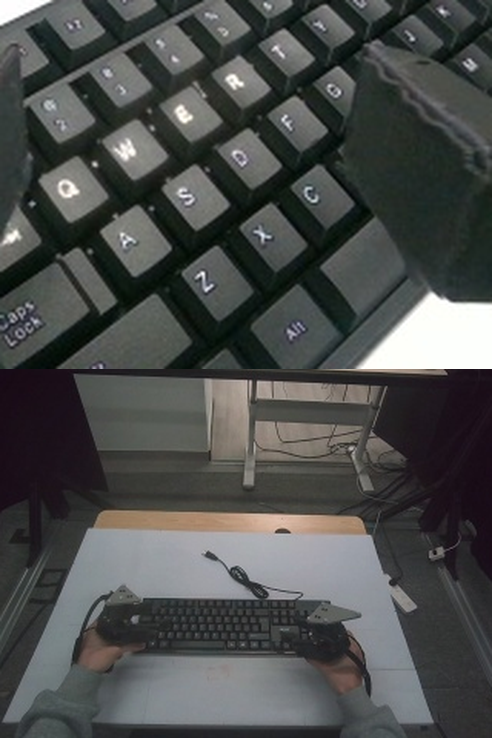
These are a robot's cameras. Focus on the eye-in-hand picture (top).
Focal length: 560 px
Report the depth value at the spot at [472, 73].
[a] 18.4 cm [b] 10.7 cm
[a]
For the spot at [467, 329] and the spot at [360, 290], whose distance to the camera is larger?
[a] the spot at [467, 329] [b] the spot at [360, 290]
[a]
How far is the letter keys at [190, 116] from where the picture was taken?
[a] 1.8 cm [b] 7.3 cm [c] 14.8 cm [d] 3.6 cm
[c]
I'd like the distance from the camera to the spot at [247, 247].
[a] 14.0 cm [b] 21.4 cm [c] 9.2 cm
[a]
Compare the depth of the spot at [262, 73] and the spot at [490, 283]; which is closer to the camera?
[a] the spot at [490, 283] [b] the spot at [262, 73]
[a]
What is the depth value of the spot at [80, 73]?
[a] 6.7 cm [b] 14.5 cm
[b]
